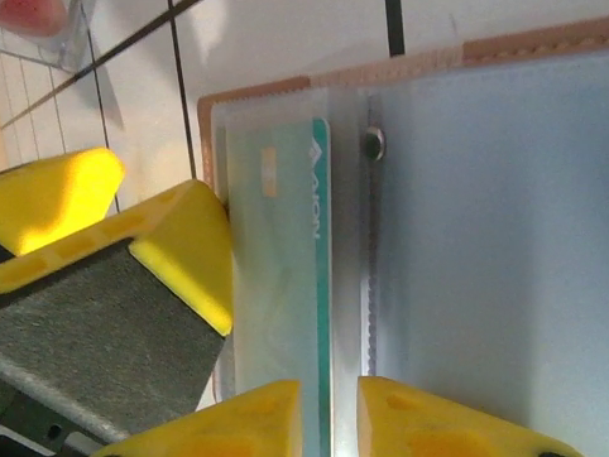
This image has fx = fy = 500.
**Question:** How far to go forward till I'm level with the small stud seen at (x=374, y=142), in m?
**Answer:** 0.026 m

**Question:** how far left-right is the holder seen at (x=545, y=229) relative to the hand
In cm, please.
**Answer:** right by 3.2 cm

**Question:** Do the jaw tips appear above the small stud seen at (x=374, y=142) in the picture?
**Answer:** no

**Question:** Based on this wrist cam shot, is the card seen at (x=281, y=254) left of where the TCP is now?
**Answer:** yes

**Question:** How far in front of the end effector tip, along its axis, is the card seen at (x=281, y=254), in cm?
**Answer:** 3.0 cm

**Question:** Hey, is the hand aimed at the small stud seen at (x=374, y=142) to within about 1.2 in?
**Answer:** no

